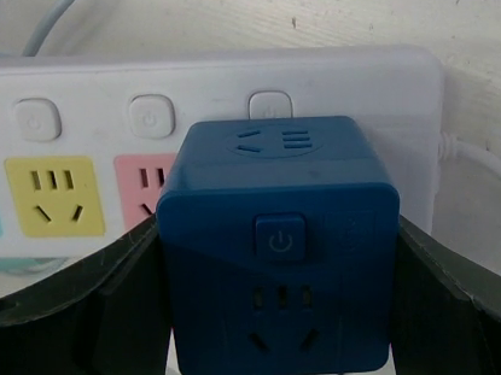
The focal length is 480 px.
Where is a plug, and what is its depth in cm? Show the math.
Pixel: (277, 252)
Edges: (164, 253), (395, 243)
Size in the image = sqrt((395 - 164)^2 + (253 - 243)^2) = 231 px
Physical size: about 5.6 cm
Depth = focal length * physical size / size in the image = 480 * 5.6 / 231 = 11.6 cm
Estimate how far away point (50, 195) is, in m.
0.17
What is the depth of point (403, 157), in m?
0.16
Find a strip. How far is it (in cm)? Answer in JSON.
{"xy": [73, 107], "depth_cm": 16.2}
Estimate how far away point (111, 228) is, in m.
0.18
